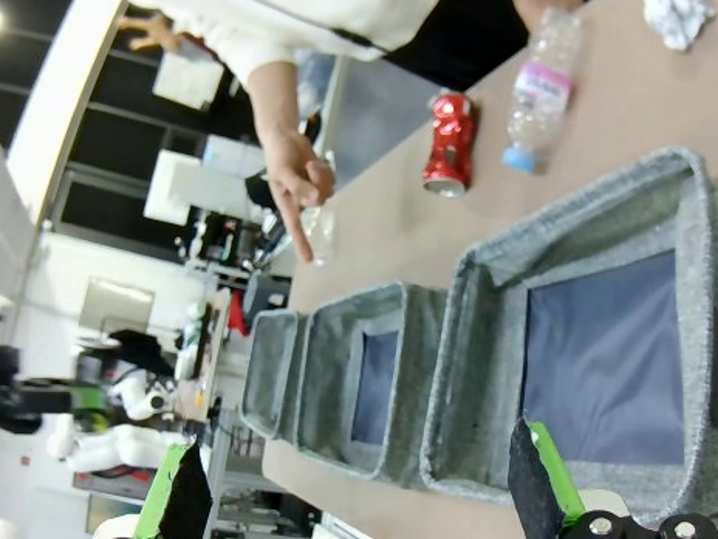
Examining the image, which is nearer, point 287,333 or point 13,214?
point 287,333

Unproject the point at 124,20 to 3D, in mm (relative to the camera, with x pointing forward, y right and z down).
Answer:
(4462, -2075, -2260)

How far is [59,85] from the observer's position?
4329mm

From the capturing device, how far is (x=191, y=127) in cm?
499.9

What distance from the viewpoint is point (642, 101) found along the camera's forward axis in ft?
1.431

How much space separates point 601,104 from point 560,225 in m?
0.159

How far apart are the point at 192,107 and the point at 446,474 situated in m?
5.054

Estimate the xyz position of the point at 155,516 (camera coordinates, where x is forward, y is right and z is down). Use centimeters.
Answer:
(10.7, -4.3, 5.2)

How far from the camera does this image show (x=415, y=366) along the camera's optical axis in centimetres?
58.3

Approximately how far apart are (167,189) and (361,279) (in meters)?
4.171

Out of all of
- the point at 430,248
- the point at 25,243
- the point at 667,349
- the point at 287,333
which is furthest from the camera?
the point at 25,243

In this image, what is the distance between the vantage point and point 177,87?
473.8cm

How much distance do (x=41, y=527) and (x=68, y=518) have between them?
11.94 inches

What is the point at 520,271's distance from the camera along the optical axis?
50.2 centimetres

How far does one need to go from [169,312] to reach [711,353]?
5.357 meters

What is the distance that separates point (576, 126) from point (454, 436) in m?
0.318

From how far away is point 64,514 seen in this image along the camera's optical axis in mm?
4445

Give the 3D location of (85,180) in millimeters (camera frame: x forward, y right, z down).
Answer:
(4672, -2452, -828)

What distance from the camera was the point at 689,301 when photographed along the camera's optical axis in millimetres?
280

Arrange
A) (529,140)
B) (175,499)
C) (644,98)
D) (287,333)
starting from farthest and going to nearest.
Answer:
(287,333)
(529,140)
(644,98)
(175,499)

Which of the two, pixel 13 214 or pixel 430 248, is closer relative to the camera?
pixel 430 248

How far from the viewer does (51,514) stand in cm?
439.6

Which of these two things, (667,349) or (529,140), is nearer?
(667,349)
